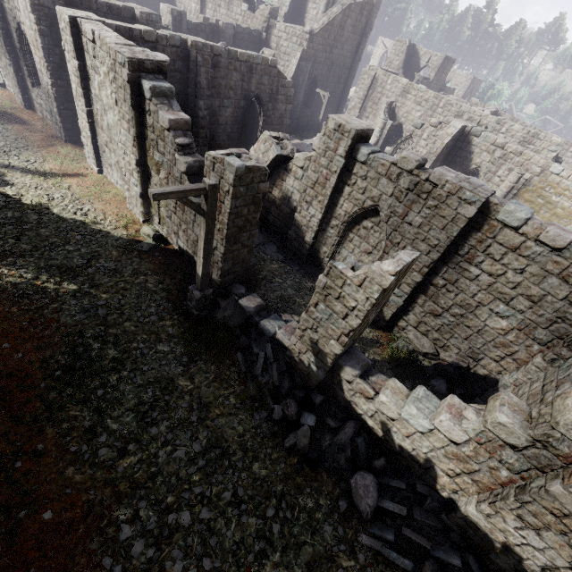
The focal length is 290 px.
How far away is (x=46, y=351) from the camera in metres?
7.50

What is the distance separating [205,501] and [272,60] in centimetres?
2138

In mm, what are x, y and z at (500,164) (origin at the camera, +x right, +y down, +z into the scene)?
(14033, -7906, 18672)

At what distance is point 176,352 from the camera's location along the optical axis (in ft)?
28.0

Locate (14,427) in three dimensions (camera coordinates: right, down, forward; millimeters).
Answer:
(-5854, 3057, 6172)

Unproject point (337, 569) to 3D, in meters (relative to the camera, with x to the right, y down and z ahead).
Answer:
(1.07, 5.91, 5.96)

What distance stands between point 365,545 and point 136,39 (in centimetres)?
1930

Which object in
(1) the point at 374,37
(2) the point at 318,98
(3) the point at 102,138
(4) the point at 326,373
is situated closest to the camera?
(4) the point at 326,373

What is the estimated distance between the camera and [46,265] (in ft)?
31.0

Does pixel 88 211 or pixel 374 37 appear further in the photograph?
pixel 374 37

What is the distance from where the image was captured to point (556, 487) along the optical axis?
15.2 ft

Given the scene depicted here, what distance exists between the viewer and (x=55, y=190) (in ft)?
40.9

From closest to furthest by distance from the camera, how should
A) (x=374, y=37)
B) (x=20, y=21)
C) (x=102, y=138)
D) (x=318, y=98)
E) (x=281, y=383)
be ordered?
(x=281, y=383)
(x=102, y=138)
(x=20, y=21)
(x=318, y=98)
(x=374, y=37)

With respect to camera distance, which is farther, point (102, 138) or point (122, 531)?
point (102, 138)

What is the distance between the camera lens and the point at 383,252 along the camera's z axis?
11.0 m

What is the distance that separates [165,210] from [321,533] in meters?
11.2

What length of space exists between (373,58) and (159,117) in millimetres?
62747

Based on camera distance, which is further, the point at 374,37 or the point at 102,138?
the point at 374,37

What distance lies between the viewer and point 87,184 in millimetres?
13461

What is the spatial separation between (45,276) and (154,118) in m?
6.20

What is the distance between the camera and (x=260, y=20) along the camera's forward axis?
2638 centimetres

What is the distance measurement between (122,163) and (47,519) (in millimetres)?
11420

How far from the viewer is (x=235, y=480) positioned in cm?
658
